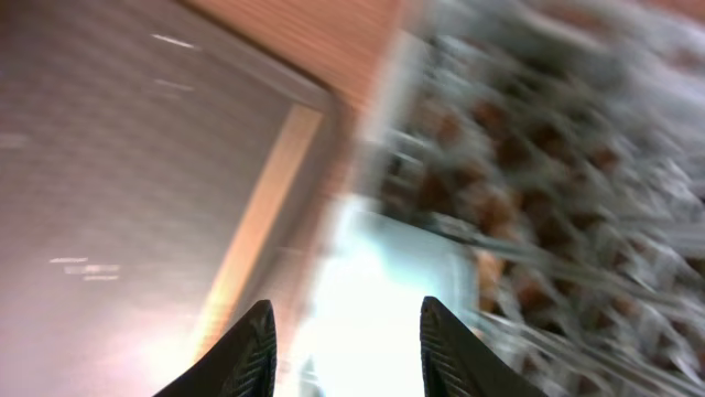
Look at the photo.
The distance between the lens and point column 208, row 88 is 0.284m.
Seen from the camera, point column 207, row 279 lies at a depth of 0.276m.
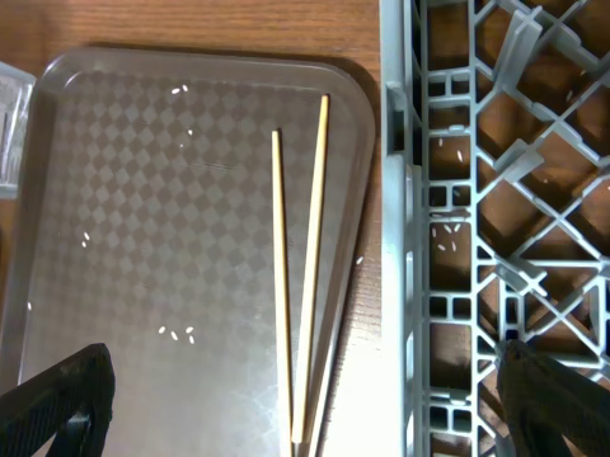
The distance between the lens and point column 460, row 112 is 0.249m.
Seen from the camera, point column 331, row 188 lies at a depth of 0.279m.
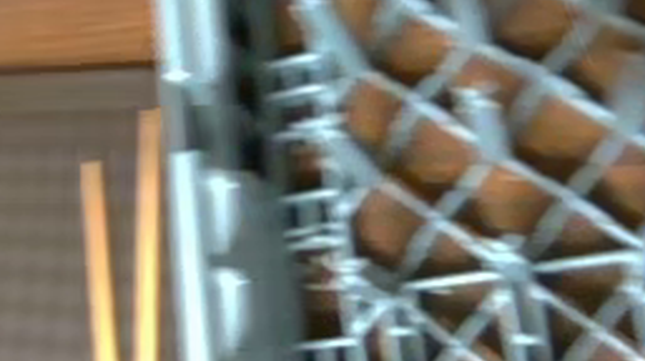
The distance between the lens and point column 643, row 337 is 0.325m.
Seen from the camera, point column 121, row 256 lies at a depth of 0.404m.
